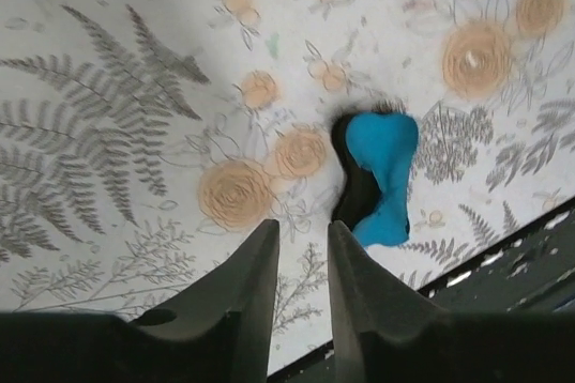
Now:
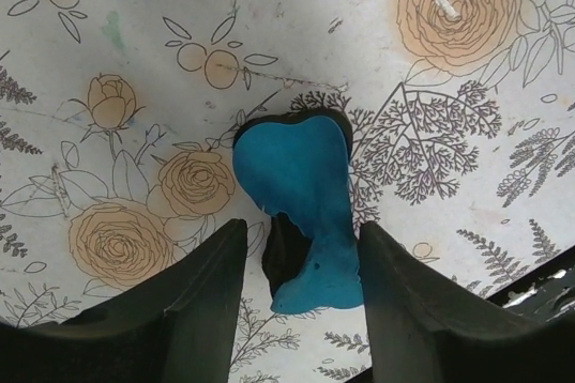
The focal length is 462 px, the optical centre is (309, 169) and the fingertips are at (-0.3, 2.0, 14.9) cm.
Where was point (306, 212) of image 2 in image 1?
[381, 174]
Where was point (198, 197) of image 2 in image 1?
[299, 163]
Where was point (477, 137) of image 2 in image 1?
[478, 142]
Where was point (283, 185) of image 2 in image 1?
[370, 154]
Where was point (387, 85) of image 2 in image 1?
[430, 102]
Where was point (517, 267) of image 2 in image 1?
[492, 236]
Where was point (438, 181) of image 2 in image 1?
[452, 169]
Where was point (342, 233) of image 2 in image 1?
[401, 192]
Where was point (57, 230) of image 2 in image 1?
[193, 177]
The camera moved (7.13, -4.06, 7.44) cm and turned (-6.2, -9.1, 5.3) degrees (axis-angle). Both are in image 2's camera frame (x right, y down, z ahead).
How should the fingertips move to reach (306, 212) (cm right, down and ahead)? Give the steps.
Same point in image 1: (381, 174)
Lens distortion: small
With the camera's turn undone = (381, 174) rotated by (6.2, 9.1, -5.3) degrees = (457, 113)
Parallax in x = 457 − 306 = 151 px
Pixels from centre = 457 − 309 = 148 px
Depth = (focal length × move right − pixels from centre × move ahead) / parallax = (462 × 7.13 − 148 × 7.44) / 151 = (3294.06 − 1101.12) / 151 = 2192.94 / 151 = 14.5 cm
Right of the camera = (x − centre x) × depth / focal length = (306 − 309) × 14.5 / 462 = -0.1 cm
Down from the camera = (y − centre y) × depth / focal length = (212 − 169) × 14.5 / 462 = 1.3 cm
Offset = (right, down, depth) − fingertips = (-0.1, 1.3, 14.5) − (-0.3, 2.0, 14.9) = (0.2, -0.7, -0.4) cm
Would the fingertips close on that exact spot? yes
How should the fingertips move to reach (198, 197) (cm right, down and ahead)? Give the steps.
Same point in image 1: (299, 163)
Lens distortion: small
With the camera's turn undone = (299, 163) rotated by (6.2, 9.1, -5.3) degrees = (370, 110)
Parallax in x = 370 − 198 = 172 px
Pixels from centre = 370 − 309 = 61 px
Depth = (focal length × move right − pixels from centre × move ahead) / parallax = (462 × 7.13 − 61 × 7.44) / 172 = (3294.06 − 453.84) / 172 = 2840.22 / 172 = 16.5 cm
Right of the camera = (x − centre x) × depth / focal length = (198 − 309) × 16.5 / 462 = -4.0 cm
Down from the camera = (y − centre y) × depth / focal length = (197 − 169) × 16.5 / 462 = 1.0 cm
Offset = (right, down, depth) − fingertips = (-4.0, 1.0, 16.5) − (-0.3, 2.0, 14.9) = (-3.7, -1.0, 1.6) cm
Would the fingertips close on that exact spot? no
